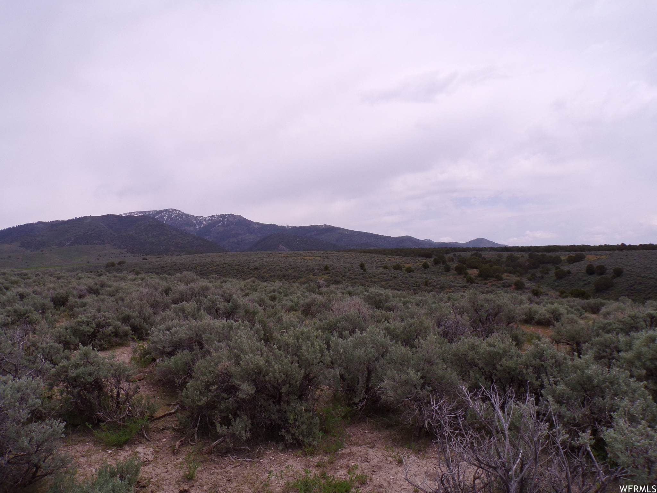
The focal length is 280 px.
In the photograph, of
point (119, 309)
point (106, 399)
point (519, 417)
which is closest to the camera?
point (519, 417)

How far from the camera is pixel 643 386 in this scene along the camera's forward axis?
11.9 feet

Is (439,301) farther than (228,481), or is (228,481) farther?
(439,301)

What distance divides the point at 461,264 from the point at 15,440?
40.2 meters

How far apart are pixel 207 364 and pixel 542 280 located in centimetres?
4338

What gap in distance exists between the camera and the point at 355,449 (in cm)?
393

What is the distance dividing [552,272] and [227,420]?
45962mm

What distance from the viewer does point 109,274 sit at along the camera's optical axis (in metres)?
23.6

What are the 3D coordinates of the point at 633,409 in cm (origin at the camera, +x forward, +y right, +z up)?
(296, 322, -171)

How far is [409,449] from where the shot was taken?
12.7 feet

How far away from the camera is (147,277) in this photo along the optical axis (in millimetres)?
21438

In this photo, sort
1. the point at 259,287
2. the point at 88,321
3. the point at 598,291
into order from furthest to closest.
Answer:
the point at 598,291, the point at 259,287, the point at 88,321

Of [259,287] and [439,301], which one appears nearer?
[439,301]

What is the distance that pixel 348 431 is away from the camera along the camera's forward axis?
4.36 metres

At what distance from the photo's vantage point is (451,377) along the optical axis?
4277 mm

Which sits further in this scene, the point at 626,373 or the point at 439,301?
the point at 439,301

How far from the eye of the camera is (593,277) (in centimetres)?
3291

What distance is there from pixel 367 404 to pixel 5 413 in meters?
4.58

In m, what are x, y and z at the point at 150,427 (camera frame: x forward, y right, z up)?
(4.27, -2.71, -2.76)

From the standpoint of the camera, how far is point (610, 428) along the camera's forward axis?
314 cm

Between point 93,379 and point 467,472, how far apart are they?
17.7 feet

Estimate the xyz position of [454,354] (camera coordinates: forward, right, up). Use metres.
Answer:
(5.15, 2.31, -1.98)

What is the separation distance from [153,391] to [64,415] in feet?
4.40
